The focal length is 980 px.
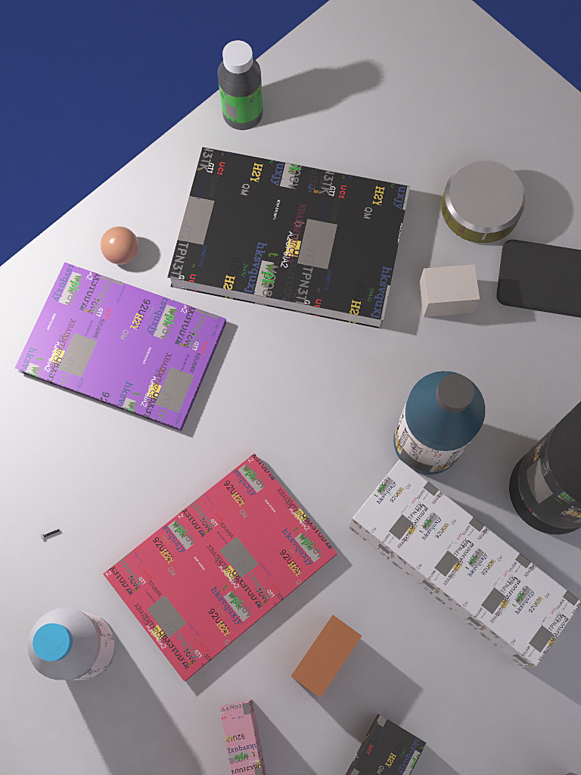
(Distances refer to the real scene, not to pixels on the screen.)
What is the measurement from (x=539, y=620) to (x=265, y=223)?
0.479 m

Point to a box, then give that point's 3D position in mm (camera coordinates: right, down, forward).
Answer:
(464, 565), at (158, 162, 888)

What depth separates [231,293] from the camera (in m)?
1.017

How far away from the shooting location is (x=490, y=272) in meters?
1.037

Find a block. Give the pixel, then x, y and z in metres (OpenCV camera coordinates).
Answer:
(326, 656), at (0.033, 0.243, 0.884)

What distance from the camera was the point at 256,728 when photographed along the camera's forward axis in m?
0.887

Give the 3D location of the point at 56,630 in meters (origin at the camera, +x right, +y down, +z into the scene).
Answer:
(-0.192, 0.199, 0.801)

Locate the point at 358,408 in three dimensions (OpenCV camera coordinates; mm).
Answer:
(69, 21, 995)

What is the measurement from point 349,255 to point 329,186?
0.082m

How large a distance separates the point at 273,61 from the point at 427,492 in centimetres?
53.0

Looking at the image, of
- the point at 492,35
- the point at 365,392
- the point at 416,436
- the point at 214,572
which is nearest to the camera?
the point at 416,436

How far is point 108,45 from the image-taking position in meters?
1.947

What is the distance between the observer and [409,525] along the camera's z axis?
89.8 centimetres

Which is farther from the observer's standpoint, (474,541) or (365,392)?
(365,392)

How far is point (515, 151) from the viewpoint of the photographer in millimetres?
1077

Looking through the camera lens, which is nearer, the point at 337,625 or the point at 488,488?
the point at 337,625

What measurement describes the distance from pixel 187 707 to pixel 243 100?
61.4 cm

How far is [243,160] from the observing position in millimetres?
1046

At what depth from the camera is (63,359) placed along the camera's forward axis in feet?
3.272
